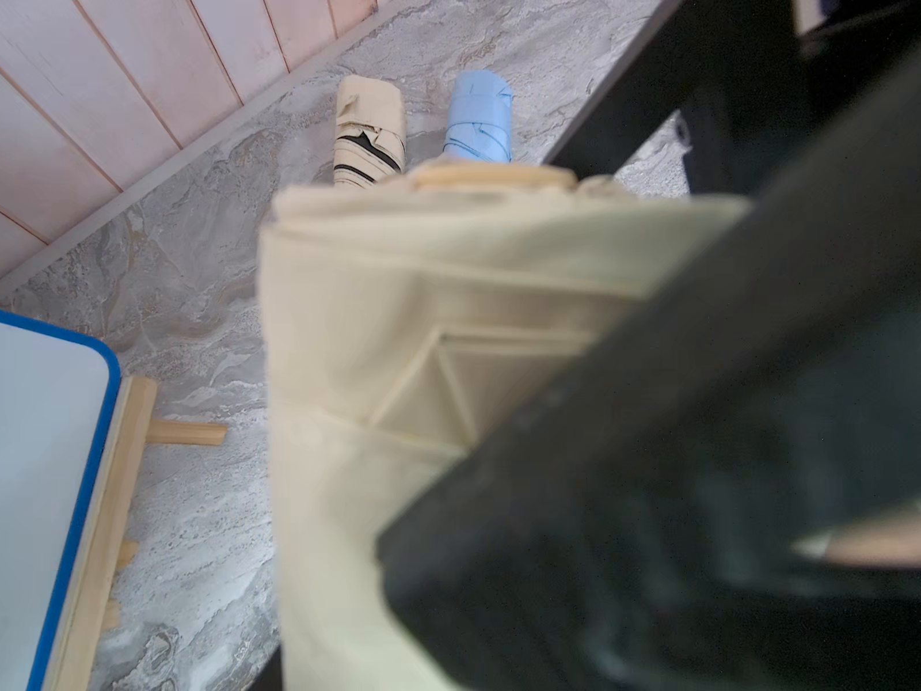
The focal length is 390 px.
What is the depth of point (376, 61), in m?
0.41
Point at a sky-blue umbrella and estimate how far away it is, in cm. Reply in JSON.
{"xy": [479, 120], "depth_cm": 34.7}
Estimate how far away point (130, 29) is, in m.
0.29
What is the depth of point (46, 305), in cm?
31.4
